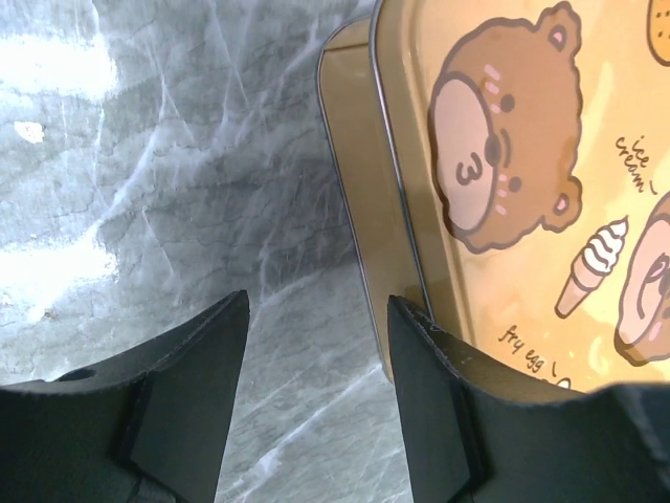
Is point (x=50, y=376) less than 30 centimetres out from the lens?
yep

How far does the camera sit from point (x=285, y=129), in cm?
15.2 centimetres

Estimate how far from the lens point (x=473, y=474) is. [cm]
6.4 centimetres

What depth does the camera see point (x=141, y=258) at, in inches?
6.0 inches

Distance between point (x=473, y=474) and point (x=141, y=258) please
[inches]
5.2 inches

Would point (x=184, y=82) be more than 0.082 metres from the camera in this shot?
yep

